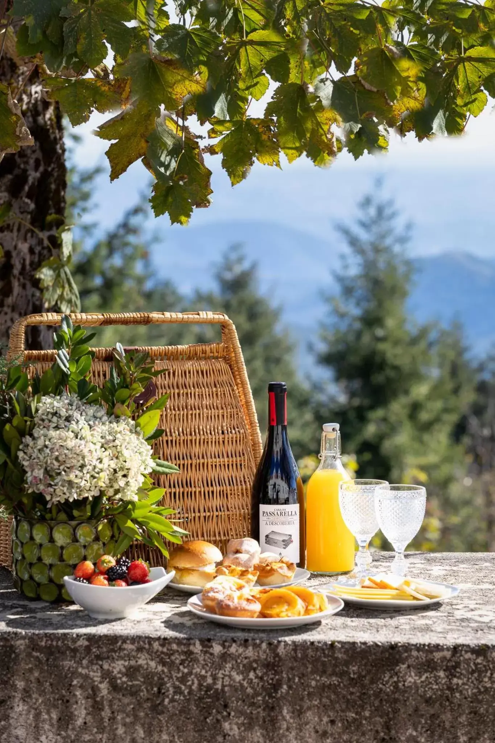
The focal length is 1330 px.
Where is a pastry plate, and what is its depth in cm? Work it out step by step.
Pixel: (261, 620)
Edges: (193, 613), (343, 606)
Apparent size = √((343 − 193)² + (613 − 606)²) = 150 px
Physical size ≈ 21.2 cm
Distance from the camera = focal length × physical size / apparent size = 1330 × 21.2 / 150 = 188.0 cm
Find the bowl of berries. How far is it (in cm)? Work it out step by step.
Pixel: (114, 586)
Edges: (67, 589), (172, 577)
Apparent size = √((172 − 67)² + (589 − 577)²) = 106 px
Physical size ≈ 15.4 cm
Distance from the camera = focal length × physical size / apparent size = 1330 × 15.4 / 106 = 193.2 cm
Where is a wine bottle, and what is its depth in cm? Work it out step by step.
Pixel: (279, 487)
Edges: (275, 382), (280, 555)
Apparent size = √((280 − 275)² + (555 − 382)²) = 173 px
Physical size ≈ 29.5 cm
Distance from the camera = focal length × physical size / apparent size = 1330 × 29.5 / 173 = 226.8 cm
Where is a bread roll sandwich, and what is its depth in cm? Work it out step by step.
Pixel: (194, 563)
Edges: (168, 572), (220, 552)
Apparent size = √((220 − 168)² + (572 − 552)²) = 56 px
Physical size ≈ 8.8 cm
Distance from the camera = focal length × physical size / apparent size = 1330 × 8.8 / 56 = 209.0 cm
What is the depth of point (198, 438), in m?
2.319
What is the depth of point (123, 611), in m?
1.938
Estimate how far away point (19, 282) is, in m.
2.783
